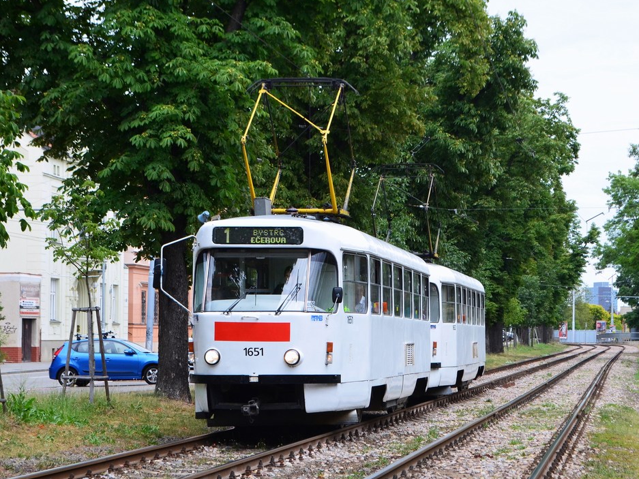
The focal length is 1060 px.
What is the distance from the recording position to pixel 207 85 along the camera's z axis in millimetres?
17039

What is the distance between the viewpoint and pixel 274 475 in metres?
11.2

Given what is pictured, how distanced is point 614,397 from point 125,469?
19592 mm

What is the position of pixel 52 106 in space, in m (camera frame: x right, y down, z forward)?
(-4.40, -2.20, 17.44)

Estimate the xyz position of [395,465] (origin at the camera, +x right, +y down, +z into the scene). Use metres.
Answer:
(0.82, 2.45, 11.46)

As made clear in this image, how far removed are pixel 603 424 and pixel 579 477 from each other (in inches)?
302

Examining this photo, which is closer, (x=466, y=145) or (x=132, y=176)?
(x=132, y=176)

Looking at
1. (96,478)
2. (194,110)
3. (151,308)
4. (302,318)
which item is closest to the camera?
(96,478)

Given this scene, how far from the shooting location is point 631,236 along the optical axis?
5474cm

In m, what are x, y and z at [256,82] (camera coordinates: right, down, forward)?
(-1.04, -2.60, 17.44)

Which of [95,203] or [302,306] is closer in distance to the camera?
[302,306]

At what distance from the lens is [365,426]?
16.7 m

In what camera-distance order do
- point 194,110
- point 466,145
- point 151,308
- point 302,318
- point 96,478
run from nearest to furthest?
point 96,478 < point 302,318 < point 194,110 < point 466,145 < point 151,308

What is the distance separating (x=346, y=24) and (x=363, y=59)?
3.69 feet

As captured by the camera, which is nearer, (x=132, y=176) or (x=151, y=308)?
(x=132, y=176)

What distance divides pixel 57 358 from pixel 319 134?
30.4 ft

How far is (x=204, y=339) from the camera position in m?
13.8

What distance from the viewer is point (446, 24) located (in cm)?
3001

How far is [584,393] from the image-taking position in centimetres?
2774

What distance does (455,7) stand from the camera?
96.5ft

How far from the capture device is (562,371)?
41410 millimetres

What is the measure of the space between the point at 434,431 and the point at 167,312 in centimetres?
578

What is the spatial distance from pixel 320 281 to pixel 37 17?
7.12 m
